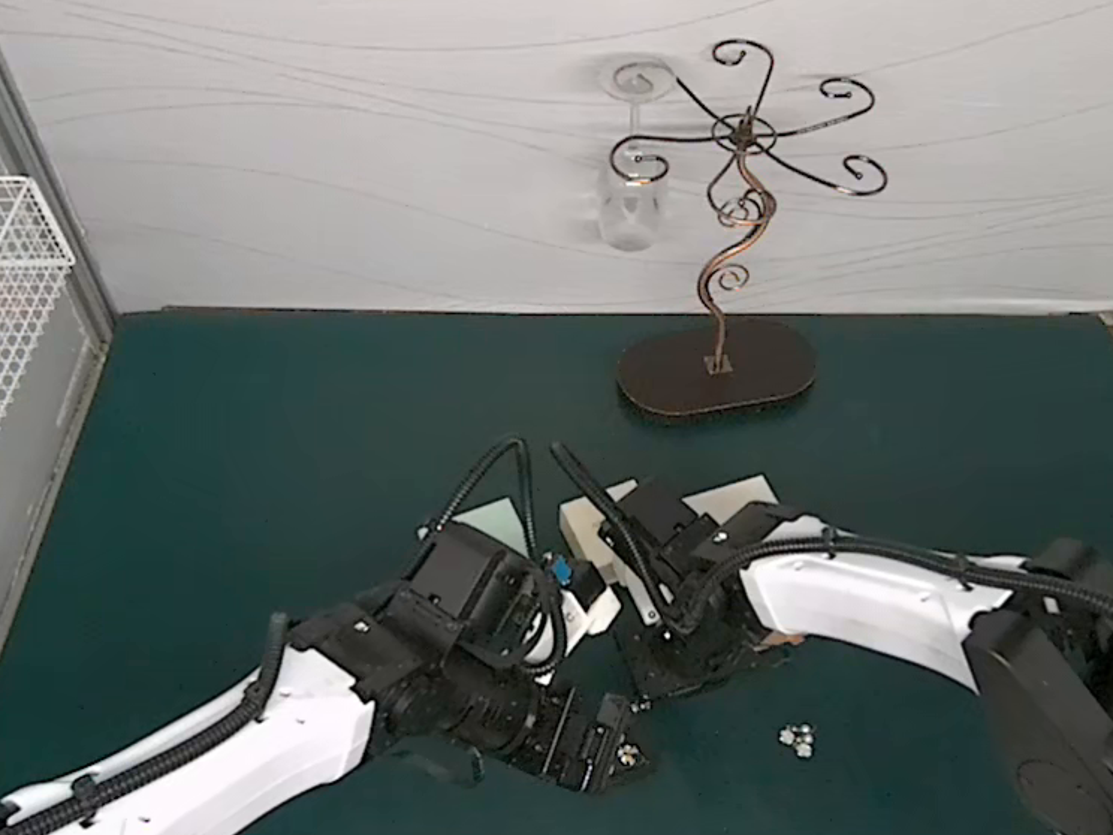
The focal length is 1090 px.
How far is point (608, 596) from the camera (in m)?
0.78
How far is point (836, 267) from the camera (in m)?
1.22
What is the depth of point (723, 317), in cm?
112.3
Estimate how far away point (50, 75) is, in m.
1.03
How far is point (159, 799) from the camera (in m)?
0.48
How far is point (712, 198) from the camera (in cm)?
87.1
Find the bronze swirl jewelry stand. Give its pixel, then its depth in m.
(748, 175), 0.988 m
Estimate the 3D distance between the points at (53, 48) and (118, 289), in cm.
30.9
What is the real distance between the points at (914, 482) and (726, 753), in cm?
36.1
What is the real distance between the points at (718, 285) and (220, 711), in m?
0.70
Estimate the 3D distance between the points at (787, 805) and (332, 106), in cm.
78.3
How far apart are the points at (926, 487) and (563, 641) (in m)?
0.52
